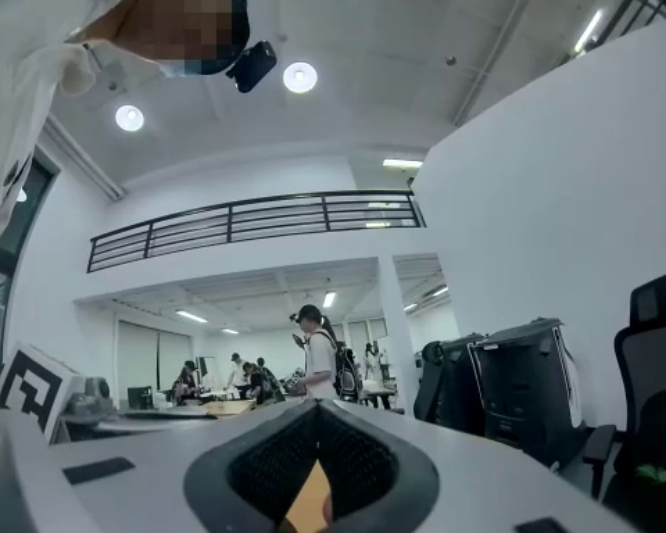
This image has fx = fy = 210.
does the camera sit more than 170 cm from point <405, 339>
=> Yes.
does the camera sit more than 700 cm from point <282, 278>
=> No.
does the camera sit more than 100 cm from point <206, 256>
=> Yes.
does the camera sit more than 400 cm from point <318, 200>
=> No.
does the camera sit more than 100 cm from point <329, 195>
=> Yes.
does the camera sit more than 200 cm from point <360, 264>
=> Yes.
